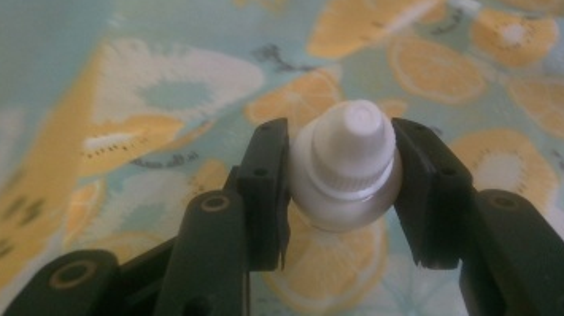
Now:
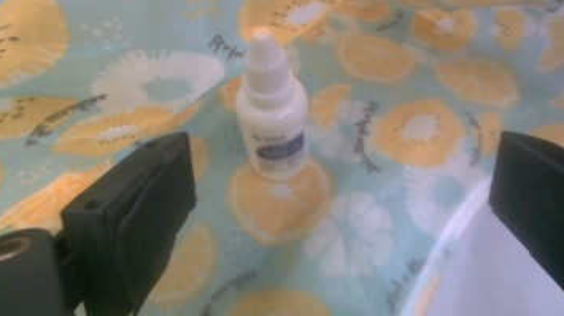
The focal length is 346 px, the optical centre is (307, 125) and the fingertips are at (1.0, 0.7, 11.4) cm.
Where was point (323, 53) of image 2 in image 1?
[372, 58]
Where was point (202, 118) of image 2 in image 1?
[220, 132]
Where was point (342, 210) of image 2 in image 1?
[403, 283]
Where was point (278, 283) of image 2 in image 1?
out of view
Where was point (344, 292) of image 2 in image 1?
out of view
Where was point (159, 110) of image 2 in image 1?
[162, 119]
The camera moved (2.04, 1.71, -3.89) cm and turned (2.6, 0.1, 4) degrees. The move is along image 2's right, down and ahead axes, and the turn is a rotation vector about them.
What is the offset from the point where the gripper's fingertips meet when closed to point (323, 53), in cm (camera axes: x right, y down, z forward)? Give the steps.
Same point in image 1: (372, 58)
Lens distortion: small
With the camera's turn undone = (372, 58) rotated by (-2.6, -0.1, -4) degrees = (367, 70)
Parallax in x = 367 - 323 = 44 px
Pixels from centre = 367 - 307 = 60 px
Depth = (focal length * move right - pixels from centre * move ahead) / parallax = (346 * 2.04 - 60 * (-3.89)) / 44 = (705.84 - (-233.4)) / 44 = 939.24 / 44 = 21.3 cm
Right of the camera = (x - centre x) * depth / focal length = (323 - 307) * 21.3 / 346 = 1.0 cm
Down from the camera = (y - centre y) * depth / focal length = (53 - 125) * 21.3 / 346 = -4.4 cm
Offset = (right, down, depth) - fingertips = (1.0, -4.4, 21.3) - (1.0, 0.7, 11.4) = (0.0, -5.1, 9.9) cm
Is that point where the fingertips would close? no
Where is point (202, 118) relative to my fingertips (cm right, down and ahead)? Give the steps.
Same point in image 1: (220, 132)
Lens distortion: small
With the camera's turn undone = (220, 132) rotated by (-2.6, -0.1, -4) degrees = (220, 154)
Parallax in y = 154 - 118 = 36 px
Pixels from centre = 154 - 125 = 29 px
Depth = (focal length * move down - pixels from centre * move ahead) / parallax = (346 * 1.71 - 29 * (-3.89)) / 36 = (591.66 - (-112.81)) / 36 = 704.47 / 36 = 19.6 cm
Right of the camera = (x - centre x) * depth / focal length = (202 - 307) * 19.6 / 346 = -5.9 cm
Down from the camera = (y - centre y) * depth / focal length = (118 - 125) * 19.6 / 346 = -0.4 cm
Offset = (right, down, depth) - fingertips = (-5.9, -0.4, 19.6) - (1.0, 0.7, 11.4) = (-6.9, -1.1, 8.2) cm
Is that point where the fingertips would close? no
